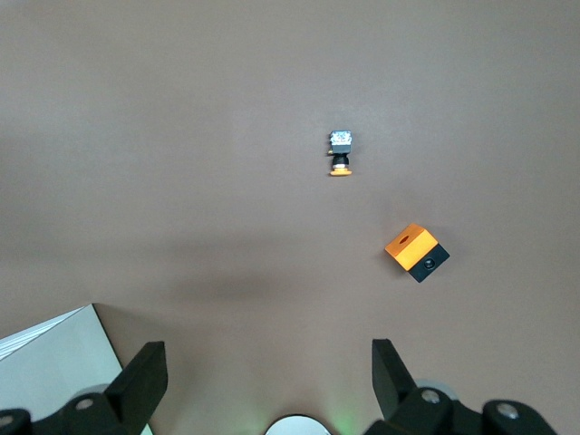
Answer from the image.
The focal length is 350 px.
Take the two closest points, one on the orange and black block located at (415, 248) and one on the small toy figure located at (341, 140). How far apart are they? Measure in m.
0.142 m

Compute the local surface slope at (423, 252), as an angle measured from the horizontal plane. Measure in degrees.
1 degree

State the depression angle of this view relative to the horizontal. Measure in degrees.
82 degrees

